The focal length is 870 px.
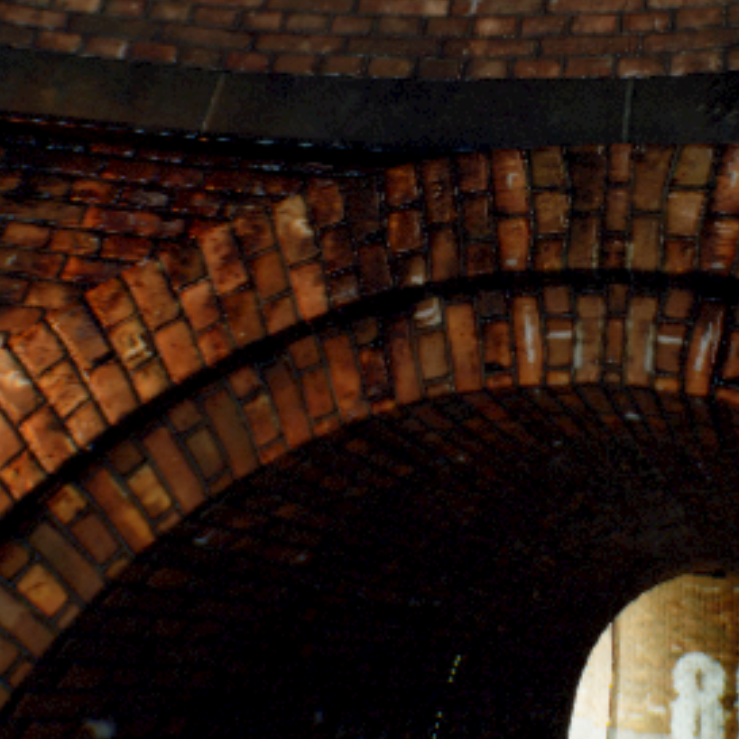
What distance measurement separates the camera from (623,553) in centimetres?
982

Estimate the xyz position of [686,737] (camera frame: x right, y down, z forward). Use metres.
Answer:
(5.55, 6.16, 15.47)

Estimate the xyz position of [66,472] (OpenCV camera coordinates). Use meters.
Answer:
(-0.80, 0.25, 2.71)

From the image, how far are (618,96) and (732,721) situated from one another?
1541 cm

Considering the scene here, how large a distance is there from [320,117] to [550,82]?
0.76 meters

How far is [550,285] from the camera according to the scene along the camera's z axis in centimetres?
248

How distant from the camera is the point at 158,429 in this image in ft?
9.05

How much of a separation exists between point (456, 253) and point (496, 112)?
1.63 feet

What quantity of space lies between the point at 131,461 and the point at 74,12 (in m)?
1.72

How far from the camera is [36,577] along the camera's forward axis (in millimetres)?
2729

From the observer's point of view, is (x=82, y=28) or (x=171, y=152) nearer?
(x=171, y=152)

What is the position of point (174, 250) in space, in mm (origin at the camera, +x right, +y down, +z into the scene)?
(-562, -383, 2747)

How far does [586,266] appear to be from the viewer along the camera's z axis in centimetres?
233

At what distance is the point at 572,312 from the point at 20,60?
211cm

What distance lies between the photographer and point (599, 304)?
2.41 meters

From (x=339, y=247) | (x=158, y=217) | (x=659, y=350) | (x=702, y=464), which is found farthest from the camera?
(x=702, y=464)

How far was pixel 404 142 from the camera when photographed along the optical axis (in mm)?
2694

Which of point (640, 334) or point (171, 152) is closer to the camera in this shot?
point (640, 334)

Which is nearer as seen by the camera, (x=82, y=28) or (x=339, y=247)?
(x=339, y=247)

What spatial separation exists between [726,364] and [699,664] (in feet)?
49.3

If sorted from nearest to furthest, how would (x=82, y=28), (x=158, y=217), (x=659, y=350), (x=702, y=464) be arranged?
(x=659, y=350)
(x=158, y=217)
(x=82, y=28)
(x=702, y=464)

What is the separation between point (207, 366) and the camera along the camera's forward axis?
2648 millimetres

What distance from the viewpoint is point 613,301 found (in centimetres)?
240
